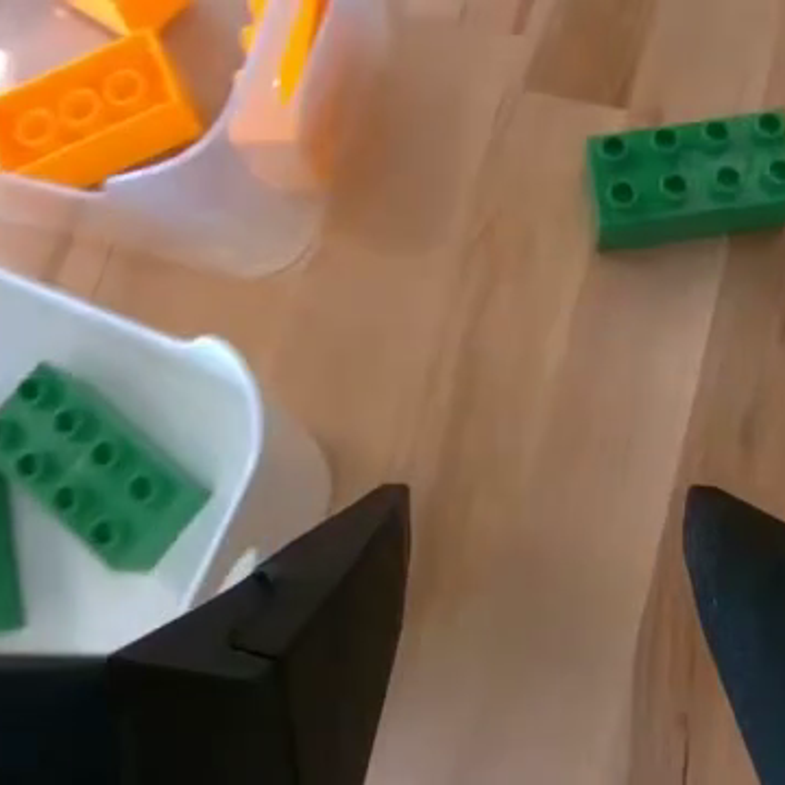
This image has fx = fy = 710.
Q1. A guess about which side of the green block near (696, 182) the orange block near (101, 116) is on turned out incorrect. Which side was guessed, left or right?
A1. Right

Q2. A gripper sweeps horizontally across the image from the left edge to the right edge. Which does it pass first, the green block near (696, 182) or the orange block near (101, 116)?
A2. The orange block

